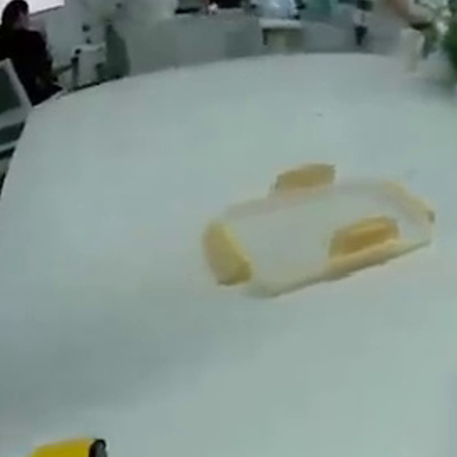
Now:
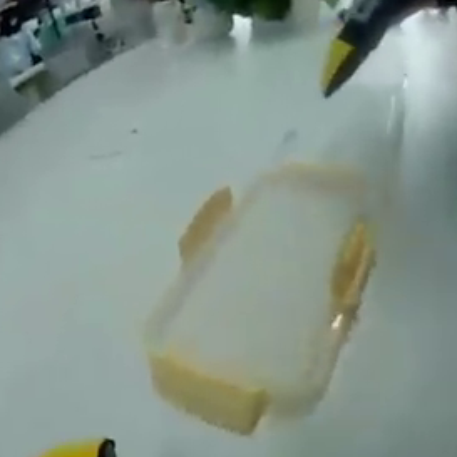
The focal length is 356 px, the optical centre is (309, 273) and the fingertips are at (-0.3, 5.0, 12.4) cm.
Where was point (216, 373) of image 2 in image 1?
[236, 244]
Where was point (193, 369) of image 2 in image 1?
[228, 239]
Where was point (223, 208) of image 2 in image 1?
[324, 179]
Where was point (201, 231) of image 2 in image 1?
[298, 181]
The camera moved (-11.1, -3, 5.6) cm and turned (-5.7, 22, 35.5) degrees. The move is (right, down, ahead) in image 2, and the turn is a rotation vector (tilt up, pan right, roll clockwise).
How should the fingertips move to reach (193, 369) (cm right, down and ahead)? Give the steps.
In image 1: (228, 239)
Lens distortion: noticeable, but triangulation still works here
Corrected for the turn = (228, 239) rotated by (5.7, -22, -35.5) degrees = (52, 306)
Parallax in x = 52 - 193 = -141 px
Pixels from centre = 52 - 309 = -257 px
Depth = (focal length * move right - pixels from centre * move ahead) / parallax = (356 * (-11.1) - (-257) * 5.6) / (-141) = (-3951.6 - (-1439.2)) / (-141) = -2512.4 / (-141) = 17.8 cm
Right of the camera ~ -6.2 cm
Down from the camera ~ 5.1 cm
From the fingertips = (right, down, depth) - fingertips = (-6.2, 5.1, 17.8) - (-0.3, 5.0, 12.4) = (-5.9, 0.1, 5.4) cm
Would the fingertips close on that exact spot? no
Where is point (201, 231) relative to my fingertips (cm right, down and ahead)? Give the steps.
In image 1: (298, 181)
Lens distortion: small
Corrected for the turn = (298, 181) rotated by (5.7, -22, -35.5) degrees = (84, 203)
Parallax in x = 84 - 201 = -117 px
Pixels from centre = 84 - 309 = -225 px
Depth = (focal length * move right - pixels from centre * move ahead) / parallax = (356 * (-11.1) - (-225) * 5.6) / (-117) = (-3951.6 - (-1260)) / (-117) = -2691.6 / (-117) = 23.0 cm
Right of the camera ~ -7.2 cm
Down from the camera ~ -2.8 cm
From the fingertips = (right, down, depth) - fingertips = (-7.2, -2.8, 23.0) - (-0.3, 5.0, 12.4) = (-6.9, -7.8, 10.6) cm
Would the fingertips close on that exact spot? no
